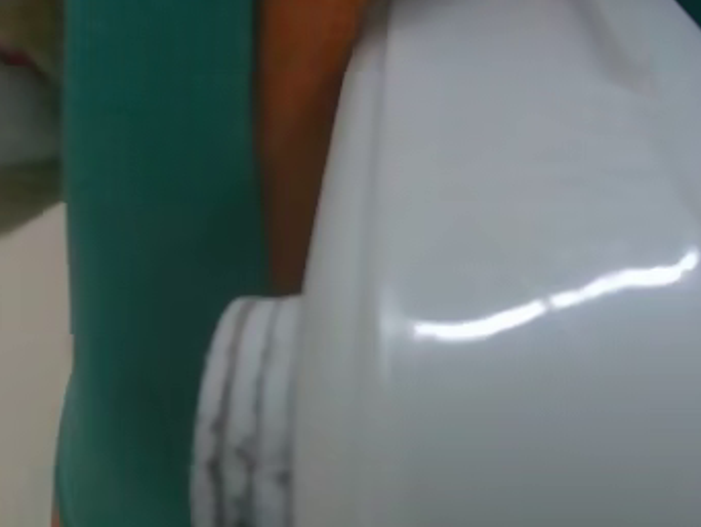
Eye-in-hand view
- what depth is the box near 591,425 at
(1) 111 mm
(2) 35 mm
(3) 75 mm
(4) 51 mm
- (4)
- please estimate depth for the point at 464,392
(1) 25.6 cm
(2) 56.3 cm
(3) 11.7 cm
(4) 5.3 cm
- (4)
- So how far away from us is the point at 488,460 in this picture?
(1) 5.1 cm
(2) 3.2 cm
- (1)
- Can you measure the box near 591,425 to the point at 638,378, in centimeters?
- 0.4 cm
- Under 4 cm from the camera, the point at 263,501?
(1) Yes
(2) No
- (2)
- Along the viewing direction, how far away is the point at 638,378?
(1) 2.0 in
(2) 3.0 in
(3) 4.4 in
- (1)
